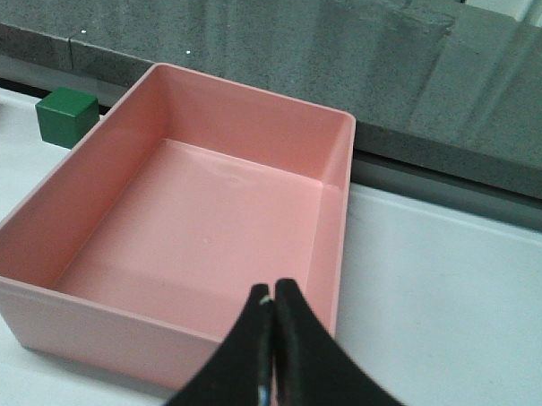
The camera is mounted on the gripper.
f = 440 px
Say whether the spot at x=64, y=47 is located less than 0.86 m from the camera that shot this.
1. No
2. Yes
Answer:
2.
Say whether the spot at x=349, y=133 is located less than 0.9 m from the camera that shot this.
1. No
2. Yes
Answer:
2.
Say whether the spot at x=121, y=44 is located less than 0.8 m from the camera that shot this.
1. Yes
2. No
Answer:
1.
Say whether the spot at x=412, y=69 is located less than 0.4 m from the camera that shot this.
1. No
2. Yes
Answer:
1.
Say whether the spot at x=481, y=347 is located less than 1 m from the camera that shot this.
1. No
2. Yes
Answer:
2.
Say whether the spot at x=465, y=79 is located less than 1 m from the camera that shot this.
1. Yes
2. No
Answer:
1.
